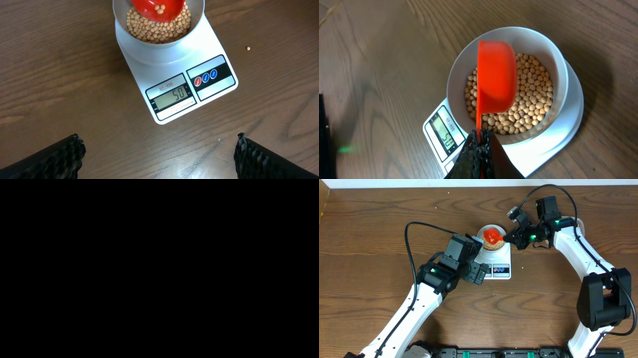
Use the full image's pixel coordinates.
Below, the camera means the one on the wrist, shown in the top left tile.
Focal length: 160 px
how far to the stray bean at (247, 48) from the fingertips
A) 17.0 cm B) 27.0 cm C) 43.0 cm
B
